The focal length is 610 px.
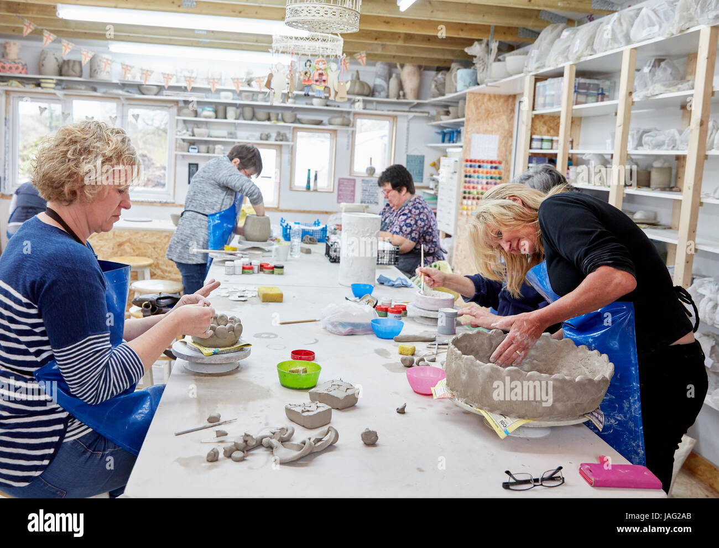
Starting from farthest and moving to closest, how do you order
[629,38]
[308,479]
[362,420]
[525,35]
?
1. [525,35]
2. [629,38]
3. [362,420]
4. [308,479]

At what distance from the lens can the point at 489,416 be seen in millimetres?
1594

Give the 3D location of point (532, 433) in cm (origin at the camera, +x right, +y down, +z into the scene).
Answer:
(45, 42, 160)

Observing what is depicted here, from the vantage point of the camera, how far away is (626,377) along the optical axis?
6.07ft

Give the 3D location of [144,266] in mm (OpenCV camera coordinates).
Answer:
(-2219, -74, 6320)

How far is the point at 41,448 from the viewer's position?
1.58 meters

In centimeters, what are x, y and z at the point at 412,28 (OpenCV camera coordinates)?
(58, -268, 667)

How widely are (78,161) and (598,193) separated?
15.3 feet

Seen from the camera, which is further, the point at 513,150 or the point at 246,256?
the point at 513,150

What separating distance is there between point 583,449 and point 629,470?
6.2 inches

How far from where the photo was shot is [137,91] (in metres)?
8.73

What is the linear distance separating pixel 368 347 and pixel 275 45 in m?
3.90

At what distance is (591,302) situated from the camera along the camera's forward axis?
5.67ft

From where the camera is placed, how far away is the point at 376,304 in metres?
3.06

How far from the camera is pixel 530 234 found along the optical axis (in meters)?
2.16

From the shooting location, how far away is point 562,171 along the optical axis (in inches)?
205

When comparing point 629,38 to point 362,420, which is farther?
point 629,38

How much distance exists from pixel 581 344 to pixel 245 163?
348 centimetres

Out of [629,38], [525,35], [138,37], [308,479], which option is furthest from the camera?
[138,37]

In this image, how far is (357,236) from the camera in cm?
345

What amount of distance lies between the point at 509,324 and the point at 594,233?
370 mm

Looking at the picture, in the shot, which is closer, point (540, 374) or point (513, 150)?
point (540, 374)

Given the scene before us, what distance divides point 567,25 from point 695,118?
304 cm
